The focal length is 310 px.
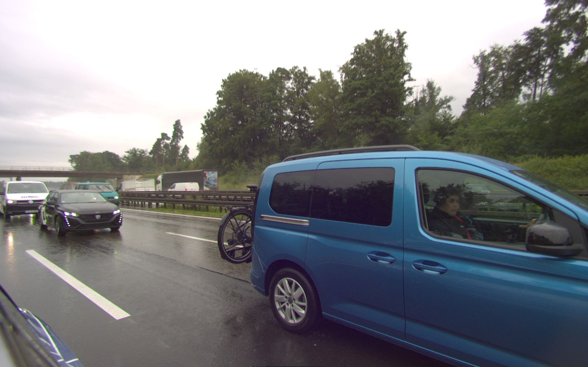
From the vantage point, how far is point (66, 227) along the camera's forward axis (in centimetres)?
955

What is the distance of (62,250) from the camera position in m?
7.30

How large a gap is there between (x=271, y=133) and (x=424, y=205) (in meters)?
61.9

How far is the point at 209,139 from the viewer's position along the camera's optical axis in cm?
7364

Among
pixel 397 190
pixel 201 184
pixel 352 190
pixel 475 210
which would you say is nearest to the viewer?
pixel 475 210

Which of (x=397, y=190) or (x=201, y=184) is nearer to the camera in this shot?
(x=397, y=190)

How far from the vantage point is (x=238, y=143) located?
69.6 meters

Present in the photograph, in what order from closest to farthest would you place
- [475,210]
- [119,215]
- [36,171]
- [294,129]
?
1. [475,210]
2. [119,215]
3. [294,129]
4. [36,171]

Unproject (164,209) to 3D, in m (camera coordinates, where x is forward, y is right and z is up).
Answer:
(20.59, -8.40, -1.81)

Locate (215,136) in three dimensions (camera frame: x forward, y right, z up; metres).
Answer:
(77.25, -18.73, 11.34)

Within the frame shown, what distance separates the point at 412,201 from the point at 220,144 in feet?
232

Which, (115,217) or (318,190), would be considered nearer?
(318,190)

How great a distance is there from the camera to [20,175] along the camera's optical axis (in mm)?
78712

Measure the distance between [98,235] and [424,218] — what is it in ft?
33.9

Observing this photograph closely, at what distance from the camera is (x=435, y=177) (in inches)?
88.6

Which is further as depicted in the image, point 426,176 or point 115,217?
point 115,217

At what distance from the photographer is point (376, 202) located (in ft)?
8.27

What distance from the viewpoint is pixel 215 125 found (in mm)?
69689

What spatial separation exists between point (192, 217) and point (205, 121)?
61.4 metres

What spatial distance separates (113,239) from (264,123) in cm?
6006

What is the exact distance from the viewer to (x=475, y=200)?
211cm

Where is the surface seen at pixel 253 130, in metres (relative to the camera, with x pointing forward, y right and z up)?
(65.99, -7.83, 10.95)

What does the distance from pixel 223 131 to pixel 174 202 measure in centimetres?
5127
